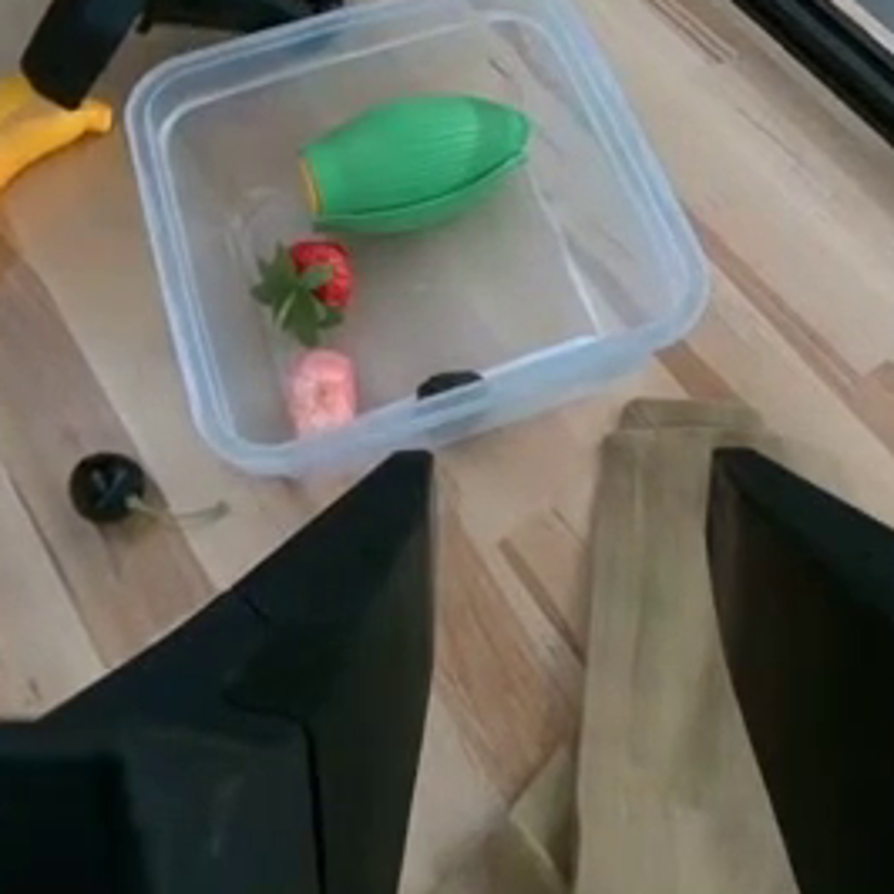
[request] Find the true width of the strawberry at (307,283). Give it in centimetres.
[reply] About 3.5 cm, judging by the image.
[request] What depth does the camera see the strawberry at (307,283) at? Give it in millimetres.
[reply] Approximately 394 mm.
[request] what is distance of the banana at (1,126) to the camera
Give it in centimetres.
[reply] Estimated at 44.2 cm.
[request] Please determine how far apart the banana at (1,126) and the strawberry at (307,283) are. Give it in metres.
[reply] I'd say 0.156 m.
